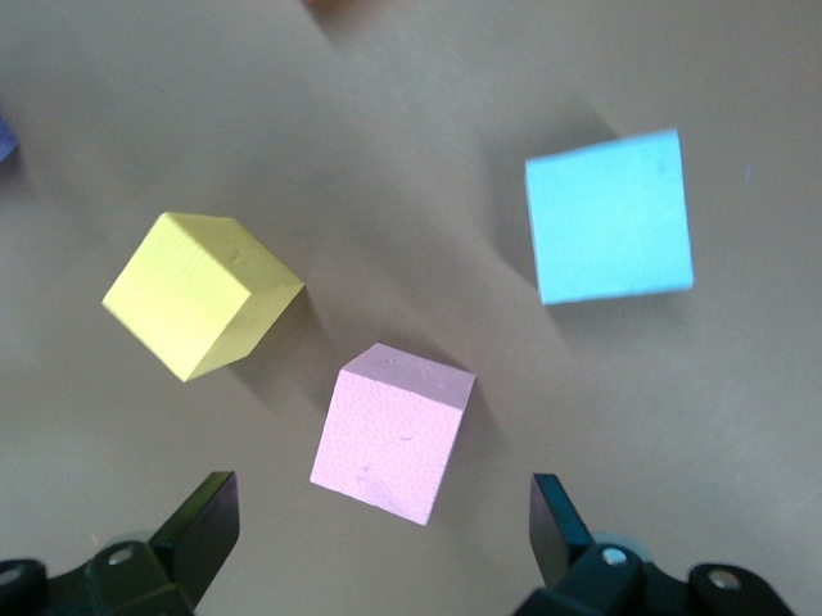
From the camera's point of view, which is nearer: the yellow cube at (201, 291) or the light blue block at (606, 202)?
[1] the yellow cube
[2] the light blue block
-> [2] the light blue block
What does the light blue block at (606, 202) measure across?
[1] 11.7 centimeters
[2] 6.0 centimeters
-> [2] 6.0 centimeters
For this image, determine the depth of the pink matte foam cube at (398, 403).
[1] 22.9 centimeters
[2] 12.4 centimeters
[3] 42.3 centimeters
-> [1] 22.9 centimeters
